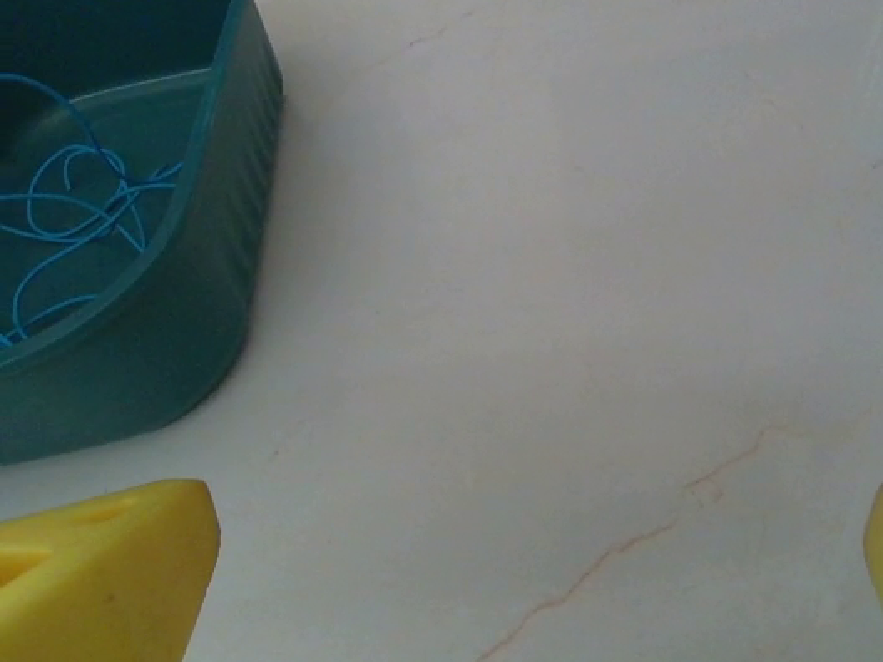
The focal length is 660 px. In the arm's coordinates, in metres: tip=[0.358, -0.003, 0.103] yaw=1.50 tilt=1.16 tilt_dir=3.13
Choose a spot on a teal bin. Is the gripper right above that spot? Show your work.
Teal bin: pixel (151, 39)
Spot straight below the gripper: (585, 647)
Error right in the picture ≈ -0.210 m
Error up in the picture ≈ 0.274 m
Picture right, in the arm's axes = (cos(yaw), sin(yaw)) = (cos(1.50), sin(1.50)) = (0.071, 0.997)
Picture up, in the arm's axes = (-sin(yaw), cos(yaw)) = (-0.997, 0.071)
Move = error right · picture right + error up · picture up = -0.210 · (0.071, 0.997) + 0.274 · (-0.997, 0.071) = (-0.288, -0.190) m
Goal = tip + move = (0.358, -0.003) + (-0.288, -0.190) = (0.070, -0.193) m
Length of the move = √((-0.288)² + (-0.190)²) = 0.345 m
Lined up (within 0.02 m)? 0.345 ≥ 0.02, so no
